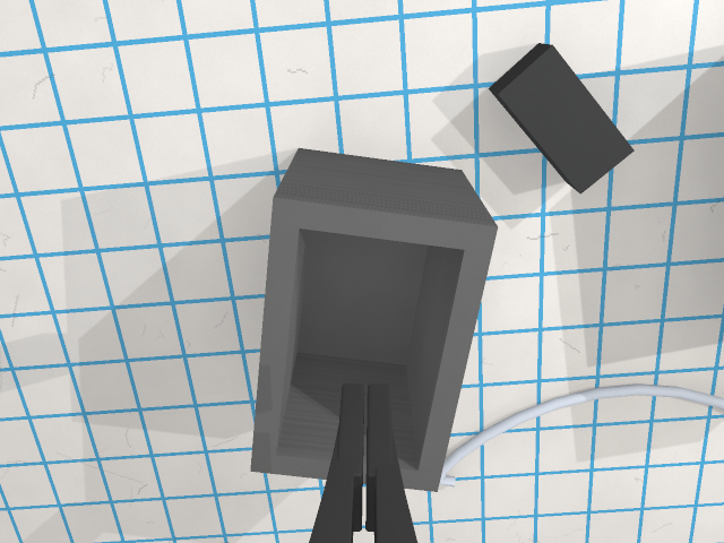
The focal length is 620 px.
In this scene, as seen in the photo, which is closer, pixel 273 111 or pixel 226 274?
pixel 273 111

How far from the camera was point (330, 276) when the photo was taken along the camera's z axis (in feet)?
0.831

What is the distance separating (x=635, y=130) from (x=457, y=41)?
0.076 meters

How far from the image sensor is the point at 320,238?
0.247 metres

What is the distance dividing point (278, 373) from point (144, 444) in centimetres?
13.2

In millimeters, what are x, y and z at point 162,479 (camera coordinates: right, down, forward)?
(-96, 99, 297)

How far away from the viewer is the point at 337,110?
0.231 m

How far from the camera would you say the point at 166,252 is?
25.3cm

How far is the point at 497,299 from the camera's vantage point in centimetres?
26.0

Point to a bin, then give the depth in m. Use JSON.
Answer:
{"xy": [368, 308], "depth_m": 0.259}

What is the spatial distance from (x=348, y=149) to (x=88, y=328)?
136 mm

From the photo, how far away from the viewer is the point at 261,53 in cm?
22.4

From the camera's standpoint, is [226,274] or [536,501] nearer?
[226,274]

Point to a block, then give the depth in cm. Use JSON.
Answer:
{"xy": [561, 117], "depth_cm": 21.4}

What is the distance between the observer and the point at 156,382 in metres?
0.276

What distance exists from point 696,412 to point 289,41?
9.35 inches

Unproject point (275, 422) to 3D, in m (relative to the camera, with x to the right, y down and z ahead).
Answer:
(-0.028, 0.049, 0.199)

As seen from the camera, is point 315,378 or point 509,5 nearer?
point 509,5

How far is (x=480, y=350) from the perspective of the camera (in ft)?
0.884
